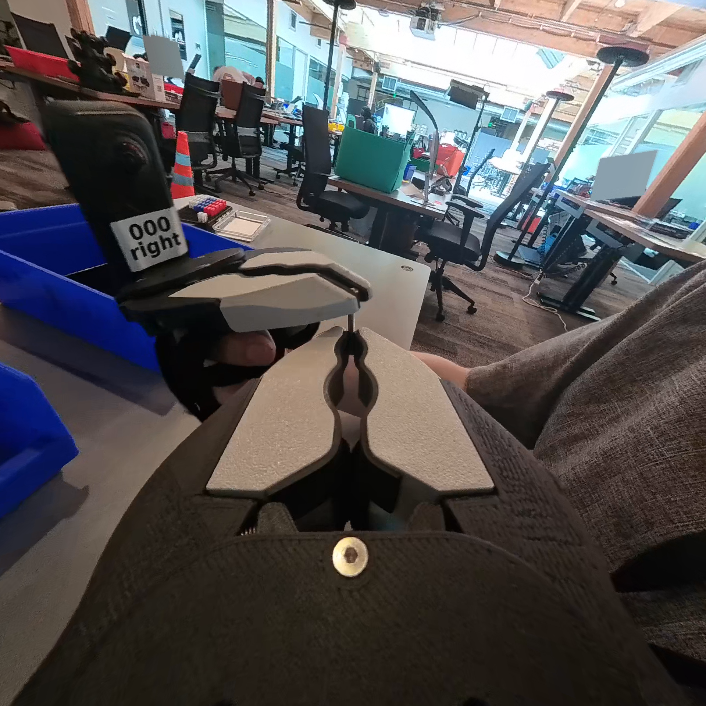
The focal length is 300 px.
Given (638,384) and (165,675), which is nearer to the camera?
(165,675)

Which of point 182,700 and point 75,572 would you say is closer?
point 182,700

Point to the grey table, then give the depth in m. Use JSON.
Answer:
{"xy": [343, 252], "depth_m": 0.808}

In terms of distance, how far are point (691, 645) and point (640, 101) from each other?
7.46 m

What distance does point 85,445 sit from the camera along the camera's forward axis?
0.28m

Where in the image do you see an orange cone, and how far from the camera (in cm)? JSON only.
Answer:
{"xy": [182, 168], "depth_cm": 188.5}

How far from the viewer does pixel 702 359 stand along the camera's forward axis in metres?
0.18

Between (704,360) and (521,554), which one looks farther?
(704,360)

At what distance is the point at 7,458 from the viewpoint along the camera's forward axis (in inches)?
9.90

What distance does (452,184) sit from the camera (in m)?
2.85

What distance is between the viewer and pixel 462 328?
2158 millimetres

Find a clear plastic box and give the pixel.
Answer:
[242, 225]

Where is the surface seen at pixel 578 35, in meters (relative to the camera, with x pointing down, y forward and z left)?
(-4.974, 4.640, -3.528)

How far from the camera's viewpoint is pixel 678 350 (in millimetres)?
197

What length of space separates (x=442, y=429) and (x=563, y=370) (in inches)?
10.32

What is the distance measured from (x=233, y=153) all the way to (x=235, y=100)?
88.9 centimetres

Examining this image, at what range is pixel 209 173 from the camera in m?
3.85

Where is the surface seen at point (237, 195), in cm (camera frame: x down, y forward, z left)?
(-187.2, 352.7, 137.2)

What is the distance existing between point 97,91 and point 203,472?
121.68 inches

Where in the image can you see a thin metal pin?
(352, 321)

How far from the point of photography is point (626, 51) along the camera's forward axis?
2.44m
